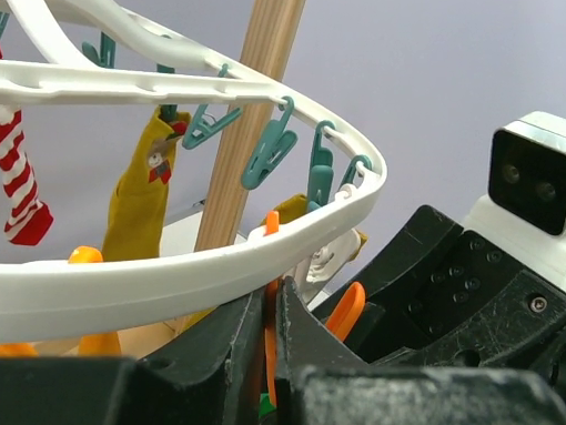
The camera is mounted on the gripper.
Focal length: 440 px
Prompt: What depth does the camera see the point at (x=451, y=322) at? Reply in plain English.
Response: From the viewpoint of this photo, the point at (x=451, y=322) is 18.4 cm away.

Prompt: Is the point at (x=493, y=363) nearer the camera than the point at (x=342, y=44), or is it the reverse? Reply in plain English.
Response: The point at (x=493, y=363) and the point at (x=342, y=44) differ in depth, and the closer of them is the point at (x=493, y=363).

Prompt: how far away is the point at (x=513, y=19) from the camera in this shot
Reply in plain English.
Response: The picture puts the point at (x=513, y=19) at a depth of 65.2 cm.

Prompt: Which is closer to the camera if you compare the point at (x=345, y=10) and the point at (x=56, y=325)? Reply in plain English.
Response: Between the point at (x=345, y=10) and the point at (x=56, y=325), the lens is nearest to the point at (x=56, y=325).

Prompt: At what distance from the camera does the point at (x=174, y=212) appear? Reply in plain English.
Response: The estimated depth of the point at (x=174, y=212) from the camera is 94.4 cm.

